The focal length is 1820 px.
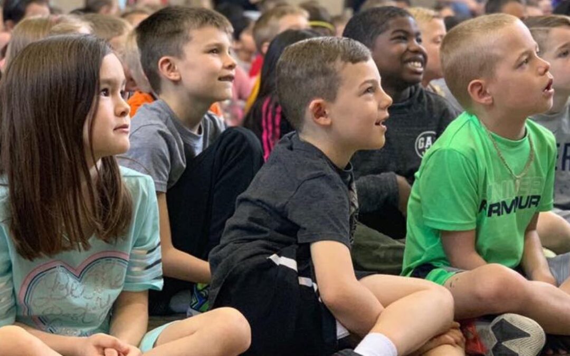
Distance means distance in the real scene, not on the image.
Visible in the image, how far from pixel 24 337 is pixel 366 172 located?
2.08 meters

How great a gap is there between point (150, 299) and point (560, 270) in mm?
1051

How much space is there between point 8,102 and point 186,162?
3.71 ft

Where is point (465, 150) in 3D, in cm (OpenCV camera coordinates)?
(43, -7, 433)

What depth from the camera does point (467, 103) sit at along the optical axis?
4.65m

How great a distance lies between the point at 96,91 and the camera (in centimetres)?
359

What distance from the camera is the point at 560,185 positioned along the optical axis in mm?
5459

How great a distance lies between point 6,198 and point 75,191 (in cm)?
14

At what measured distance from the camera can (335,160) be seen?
4008mm

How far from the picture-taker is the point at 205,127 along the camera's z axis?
200 inches

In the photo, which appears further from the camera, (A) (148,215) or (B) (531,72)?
(B) (531,72)

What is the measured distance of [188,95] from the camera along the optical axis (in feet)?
15.9

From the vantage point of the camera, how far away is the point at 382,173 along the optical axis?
16.8 feet

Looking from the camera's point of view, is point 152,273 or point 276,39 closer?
point 152,273

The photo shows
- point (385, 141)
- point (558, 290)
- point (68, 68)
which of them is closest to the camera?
point (68, 68)

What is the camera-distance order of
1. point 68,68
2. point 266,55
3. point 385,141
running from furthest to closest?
point 266,55 > point 385,141 > point 68,68

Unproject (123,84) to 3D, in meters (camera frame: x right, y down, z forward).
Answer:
(-0.33, -0.19, 3.75)

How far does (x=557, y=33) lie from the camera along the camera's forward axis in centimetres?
542

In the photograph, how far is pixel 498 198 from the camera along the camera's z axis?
14.3ft

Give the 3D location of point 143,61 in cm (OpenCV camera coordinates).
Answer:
(-39, -32, 503)

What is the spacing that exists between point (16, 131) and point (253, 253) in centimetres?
60

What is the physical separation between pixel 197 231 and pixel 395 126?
34.3 inches

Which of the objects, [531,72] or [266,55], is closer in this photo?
[531,72]
